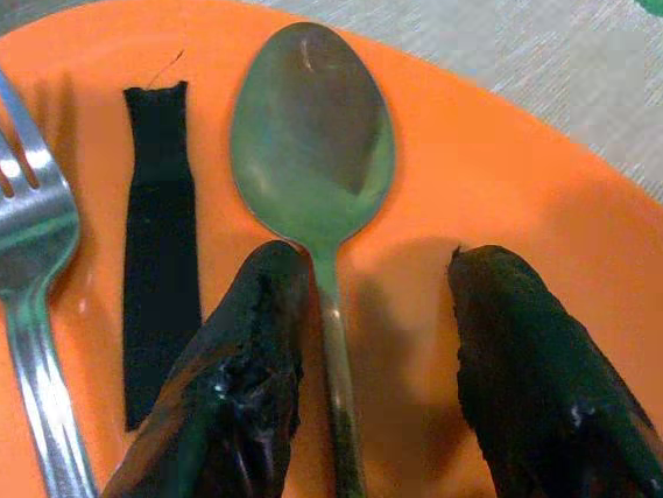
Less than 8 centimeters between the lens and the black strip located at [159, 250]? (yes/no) no
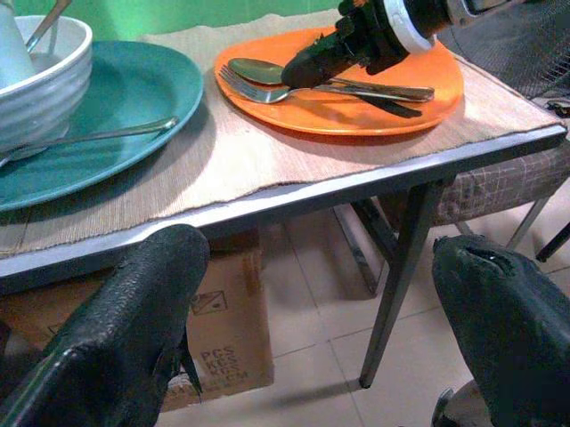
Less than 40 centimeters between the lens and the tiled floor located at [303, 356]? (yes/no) no
